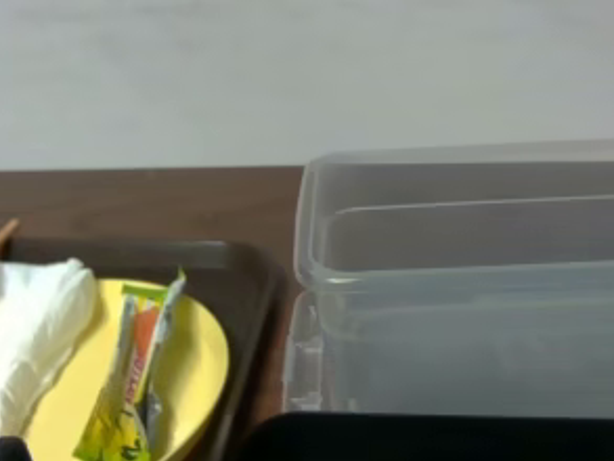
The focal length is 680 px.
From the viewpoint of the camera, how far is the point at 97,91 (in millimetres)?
619

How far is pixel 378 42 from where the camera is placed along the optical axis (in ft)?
1.875

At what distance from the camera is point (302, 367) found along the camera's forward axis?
0.366 metres

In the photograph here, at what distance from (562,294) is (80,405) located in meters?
0.244

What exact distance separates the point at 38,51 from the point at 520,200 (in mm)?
441

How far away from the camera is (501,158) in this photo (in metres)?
0.365

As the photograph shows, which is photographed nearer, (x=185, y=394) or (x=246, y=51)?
(x=185, y=394)

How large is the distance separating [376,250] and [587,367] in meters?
0.136

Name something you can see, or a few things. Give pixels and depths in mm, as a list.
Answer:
- plate (191,374): 358 mm

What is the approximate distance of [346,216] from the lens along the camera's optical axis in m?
0.371

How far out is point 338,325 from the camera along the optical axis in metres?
0.279

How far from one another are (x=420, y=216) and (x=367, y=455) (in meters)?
0.143

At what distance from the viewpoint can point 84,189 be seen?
1.993ft

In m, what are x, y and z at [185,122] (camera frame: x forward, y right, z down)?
(0.623, -0.107, -0.096)

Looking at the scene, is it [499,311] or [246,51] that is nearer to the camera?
[499,311]

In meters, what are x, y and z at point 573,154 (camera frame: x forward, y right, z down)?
(0.367, 0.148, -0.042)

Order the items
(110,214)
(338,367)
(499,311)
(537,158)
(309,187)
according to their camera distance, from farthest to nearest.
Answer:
(110,214) → (537,158) → (309,187) → (338,367) → (499,311)

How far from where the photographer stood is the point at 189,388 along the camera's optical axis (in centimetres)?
34.9
